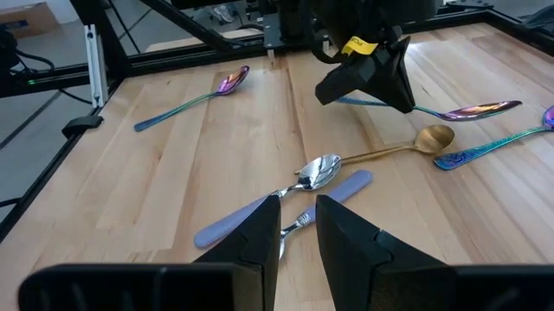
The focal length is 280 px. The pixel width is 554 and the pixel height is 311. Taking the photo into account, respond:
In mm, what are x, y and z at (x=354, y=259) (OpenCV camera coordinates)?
(21, 27, 73)

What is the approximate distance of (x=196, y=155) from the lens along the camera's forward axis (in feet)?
1.191

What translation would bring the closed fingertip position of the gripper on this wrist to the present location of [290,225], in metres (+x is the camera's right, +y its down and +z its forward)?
(0.004, 0.047, 0.156)

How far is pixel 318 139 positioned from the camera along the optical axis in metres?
0.352

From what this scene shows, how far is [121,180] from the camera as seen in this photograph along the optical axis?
0.346 m

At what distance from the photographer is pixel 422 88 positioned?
0.404m

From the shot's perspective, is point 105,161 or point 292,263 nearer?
point 292,263

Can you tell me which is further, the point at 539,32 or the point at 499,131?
the point at 539,32

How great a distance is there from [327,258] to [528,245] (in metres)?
0.226

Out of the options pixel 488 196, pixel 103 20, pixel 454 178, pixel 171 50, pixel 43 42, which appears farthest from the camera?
pixel 43 42

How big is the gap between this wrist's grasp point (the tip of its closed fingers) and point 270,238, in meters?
0.040

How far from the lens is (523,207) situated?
0.245 m

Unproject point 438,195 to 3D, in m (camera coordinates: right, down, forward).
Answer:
(0.157, 0.037, 0.267)

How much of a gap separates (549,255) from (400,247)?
0.787ft

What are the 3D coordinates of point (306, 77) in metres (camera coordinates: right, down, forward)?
(0.054, -0.136, 0.478)

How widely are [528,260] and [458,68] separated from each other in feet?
1.047

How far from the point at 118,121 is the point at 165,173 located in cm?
18.4

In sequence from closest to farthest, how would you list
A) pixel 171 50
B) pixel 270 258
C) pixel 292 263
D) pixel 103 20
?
pixel 270 258 → pixel 292 263 → pixel 103 20 → pixel 171 50

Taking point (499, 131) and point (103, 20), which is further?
point (103, 20)

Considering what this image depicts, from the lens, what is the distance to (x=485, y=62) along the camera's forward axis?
0.431 metres

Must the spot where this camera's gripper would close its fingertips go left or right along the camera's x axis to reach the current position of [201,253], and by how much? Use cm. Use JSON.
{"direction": "left", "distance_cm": 7.8}

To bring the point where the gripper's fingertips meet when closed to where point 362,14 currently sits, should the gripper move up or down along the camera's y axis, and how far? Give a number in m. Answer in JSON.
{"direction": "up", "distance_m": 0.158}

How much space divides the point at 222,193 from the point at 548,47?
0.530m

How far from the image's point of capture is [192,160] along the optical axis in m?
0.356

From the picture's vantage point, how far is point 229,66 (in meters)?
0.555

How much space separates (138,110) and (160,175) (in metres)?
0.191

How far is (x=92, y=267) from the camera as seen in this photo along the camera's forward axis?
3.4cm
